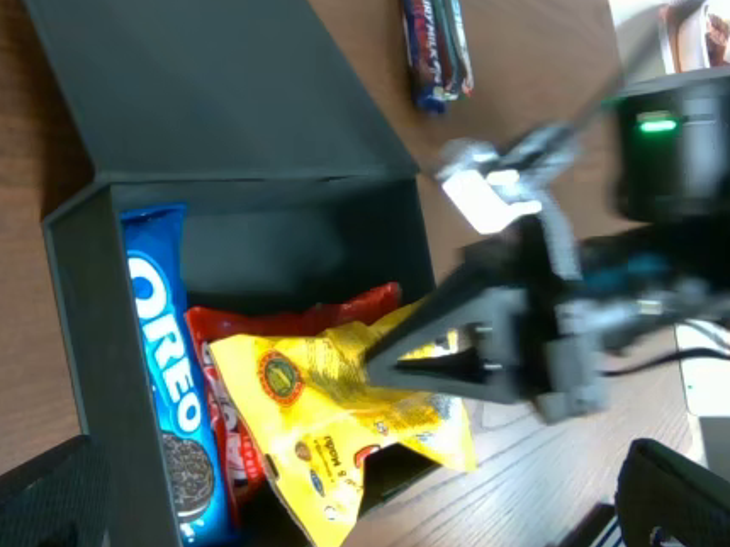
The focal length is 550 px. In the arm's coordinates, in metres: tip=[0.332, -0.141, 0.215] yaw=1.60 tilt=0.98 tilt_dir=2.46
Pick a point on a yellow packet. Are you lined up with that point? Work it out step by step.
Yellow packet: pixel (325, 420)
Going straight down, the gripper lands at: (14, 419)
Gap right in the image ≈ 0.123 m
Gap up in the image ≈ 0.000 m
Image right, in the arm's axes = (cos(yaw), sin(yaw)) = (cos(1.60), sin(1.60)) = (-0.029, 1.000)
Image up, in the arm's axes = (-sin(yaw), cos(yaw)) = (-1.000, -0.029)
Move = gap right · image right + gap up · image up = 0.123 · (-0.029, 1.000) + 0.000 · (-1.000, -0.029) = (-0.004, 0.123) m
New position = tip + move = (0.332, -0.141) + (-0.004, 0.123) = (0.328, -0.018) m
Distance to move = √((-0.004)² + 0.123²) = 0.123 m
Lined up (within 0.02 m)? 0.123 ≥ 0.02, so no
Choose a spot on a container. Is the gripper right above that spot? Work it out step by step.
Container: pixel (230, 119)
Going straight down, the gripper lands at: (14, 419)
Gap right in the image ≈ 0.058 m
Gap up in the image ≈ 0.146 m
Image right, in the arm's axes = (cos(yaw), sin(yaw)) = (cos(1.60), sin(1.60)) = (-0.029, 1.000)
Image up, in the arm's axes = (-sin(yaw), cos(yaw)) = (-1.000, -0.029)
Move = gap right · image right + gap up · image up = 0.058 · (-0.029, 1.000) + 0.146 · (-1.000, -0.029) = (-0.148, 0.054) m
New position = tip + move = (0.332, -0.141) + (-0.148, 0.054) = (0.184, -0.087) m
Distance to move = √((-0.148)² + 0.054²) = 0.158 m
Lined up (within 0.02 m)? 0.158 ≥ 0.02, so no
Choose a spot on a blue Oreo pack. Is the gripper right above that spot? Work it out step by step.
Blue Oreo pack: pixel (150, 226)
Going straight down, the gripper lands at: (14, 419)
Gap right in the image ≈ 0.038 m
Gap up in the image ≈ 0.092 m
Image right, in the arm's axes = (cos(yaw), sin(yaw)) = (cos(1.60), sin(1.60)) = (-0.029, 1.000)
Image up, in the arm's axes = (-sin(yaw), cos(yaw)) = (-1.000, -0.029)
Move = gap right · image right + gap up · image up = 0.038 · (-0.029, 1.000) + 0.092 · (-1.000, -0.029) = (-0.093, 0.035) m
New position = tip + move = (0.332, -0.141) + (-0.093, 0.035) = (0.239, -0.106) m
Distance to move = √((-0.093)² + 0.035²) = 0.099 m
Lined up (within 0.02 m)? 0.099 ≥ 0.02, so no
